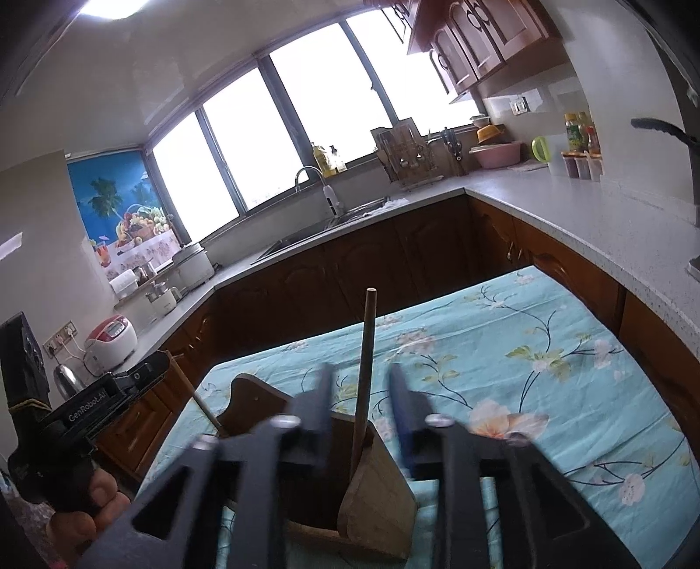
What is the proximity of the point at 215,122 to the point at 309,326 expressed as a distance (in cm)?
181.6

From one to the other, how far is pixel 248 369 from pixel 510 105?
1797mm

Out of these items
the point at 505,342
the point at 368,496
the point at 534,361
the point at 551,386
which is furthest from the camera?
the point at 505,342

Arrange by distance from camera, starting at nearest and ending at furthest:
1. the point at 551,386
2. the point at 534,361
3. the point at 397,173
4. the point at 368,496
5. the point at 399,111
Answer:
the point at 368,496, the point at 551,386, the point at 534,361, the point at 397,173, the point at 399,111

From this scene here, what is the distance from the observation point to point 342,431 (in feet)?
0.484

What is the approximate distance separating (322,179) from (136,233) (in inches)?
60.60

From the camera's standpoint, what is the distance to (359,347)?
17.77 inches

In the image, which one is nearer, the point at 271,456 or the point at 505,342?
the point at 271,456

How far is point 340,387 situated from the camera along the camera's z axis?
15.18 inches

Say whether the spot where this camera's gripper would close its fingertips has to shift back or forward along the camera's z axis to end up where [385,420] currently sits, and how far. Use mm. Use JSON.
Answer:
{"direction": "forward", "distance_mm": 173}

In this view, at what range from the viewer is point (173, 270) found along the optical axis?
1.659 metres

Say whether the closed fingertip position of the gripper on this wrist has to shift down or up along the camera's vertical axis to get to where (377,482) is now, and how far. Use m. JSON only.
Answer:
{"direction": "down", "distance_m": 0.071}

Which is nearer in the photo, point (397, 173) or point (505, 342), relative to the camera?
point (505, 342)

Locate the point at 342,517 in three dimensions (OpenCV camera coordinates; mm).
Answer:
(-6, 105, 99)

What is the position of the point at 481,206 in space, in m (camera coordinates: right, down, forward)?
(0.487, -0.358, 0.913)

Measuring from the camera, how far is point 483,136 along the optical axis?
123.4 cm

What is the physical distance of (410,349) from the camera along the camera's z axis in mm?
393

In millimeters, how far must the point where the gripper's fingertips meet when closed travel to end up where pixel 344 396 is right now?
255

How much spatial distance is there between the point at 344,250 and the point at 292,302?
41.5 centimetres

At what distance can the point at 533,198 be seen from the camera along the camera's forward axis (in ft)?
1.990

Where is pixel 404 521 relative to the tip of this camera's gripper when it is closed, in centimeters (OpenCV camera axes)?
(3.8, 13.9, 2.8)

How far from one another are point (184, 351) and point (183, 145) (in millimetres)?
1809

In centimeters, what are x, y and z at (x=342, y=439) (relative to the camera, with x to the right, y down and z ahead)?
(-0.8, 8.6, 15.0)

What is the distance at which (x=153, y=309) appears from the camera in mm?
1406

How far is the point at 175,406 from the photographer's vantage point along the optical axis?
948 mm

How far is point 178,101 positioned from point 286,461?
2.585 meters

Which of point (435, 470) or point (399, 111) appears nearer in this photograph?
point (435, 470)
